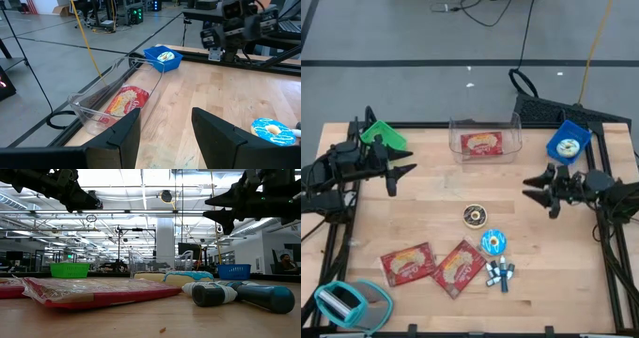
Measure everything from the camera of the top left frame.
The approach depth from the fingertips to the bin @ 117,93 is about 346 millimetres.
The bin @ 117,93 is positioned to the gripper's left.
